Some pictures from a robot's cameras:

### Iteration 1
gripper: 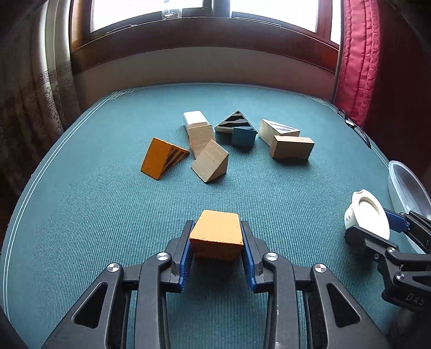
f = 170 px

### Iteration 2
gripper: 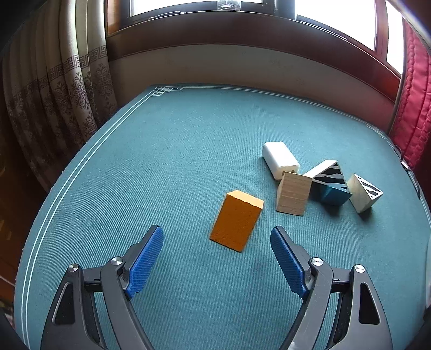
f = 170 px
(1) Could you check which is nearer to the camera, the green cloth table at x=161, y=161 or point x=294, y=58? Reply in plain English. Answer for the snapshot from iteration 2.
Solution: The green cloth table at x=161, y=161.
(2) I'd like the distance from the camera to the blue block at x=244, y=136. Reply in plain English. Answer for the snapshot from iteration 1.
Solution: Its depth is about 20.2 cm.
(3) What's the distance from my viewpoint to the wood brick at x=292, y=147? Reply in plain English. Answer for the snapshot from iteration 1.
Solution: Around 18.9 cm.
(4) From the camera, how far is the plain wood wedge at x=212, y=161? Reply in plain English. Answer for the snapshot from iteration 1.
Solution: It's about 16.8 cm away.
